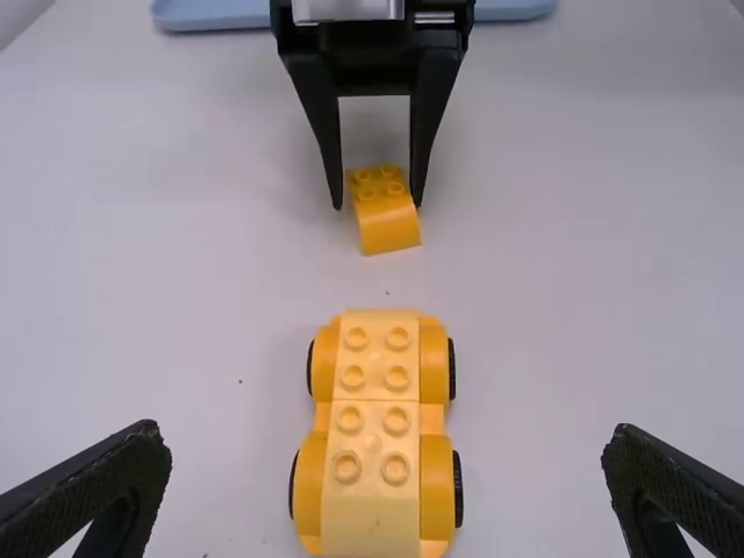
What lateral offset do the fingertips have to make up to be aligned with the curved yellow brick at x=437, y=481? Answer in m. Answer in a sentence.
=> Laterally, the curved yellow brick at x=437, y=481 lies away from the gripper tips by 0.018 m to the right.
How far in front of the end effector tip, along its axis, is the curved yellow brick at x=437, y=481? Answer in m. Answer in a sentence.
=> Along where the gripper points, the separation between its tips and the curved yellow brick at x=437, y=481 is 0.036 m.
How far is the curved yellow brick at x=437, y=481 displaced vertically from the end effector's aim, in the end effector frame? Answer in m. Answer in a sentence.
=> On the wrist cam picture, the curved yellow brick at x=437, y=481 is away from where the fingers aim, vertically, by 0.053 m down.
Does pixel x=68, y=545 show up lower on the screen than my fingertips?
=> Yes.
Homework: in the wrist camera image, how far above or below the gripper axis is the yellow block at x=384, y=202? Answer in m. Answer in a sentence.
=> Looking through the wrist camera, the vertical separation between the gripper's forward line and the yellow block at x=384, y=202 is 0.004 m up.
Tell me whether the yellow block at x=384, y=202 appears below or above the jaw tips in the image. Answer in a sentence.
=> The yellow block at x=384, y=202 appears above the jaw tips in the image.
